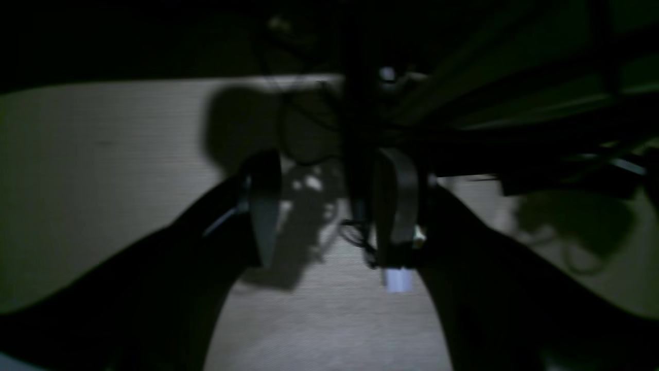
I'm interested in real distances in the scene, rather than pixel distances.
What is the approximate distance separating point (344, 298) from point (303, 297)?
28mm

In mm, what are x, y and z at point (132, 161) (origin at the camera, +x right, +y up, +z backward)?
(-136, 18, -186)

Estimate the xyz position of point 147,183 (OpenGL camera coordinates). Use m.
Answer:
(-0.127, 0.003, -0.188)

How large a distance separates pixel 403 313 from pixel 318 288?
0.199 feet

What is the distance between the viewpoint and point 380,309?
0.630 ft

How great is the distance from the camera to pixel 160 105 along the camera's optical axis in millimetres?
182

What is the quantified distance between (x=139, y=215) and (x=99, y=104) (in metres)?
0.078

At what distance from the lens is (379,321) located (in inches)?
7.58

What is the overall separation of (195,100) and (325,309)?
164 mm

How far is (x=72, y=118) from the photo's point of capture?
185mm

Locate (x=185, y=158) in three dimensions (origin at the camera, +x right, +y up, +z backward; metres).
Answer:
(-0.099, 0.020, -0.185)

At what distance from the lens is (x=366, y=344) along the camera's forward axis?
0.195 meters

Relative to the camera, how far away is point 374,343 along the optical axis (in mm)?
195

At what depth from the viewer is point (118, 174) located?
0.188 metres

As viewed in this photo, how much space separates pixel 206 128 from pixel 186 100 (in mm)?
22

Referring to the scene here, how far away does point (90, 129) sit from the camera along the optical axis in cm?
18.5

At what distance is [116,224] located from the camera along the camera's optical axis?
0.192 meters
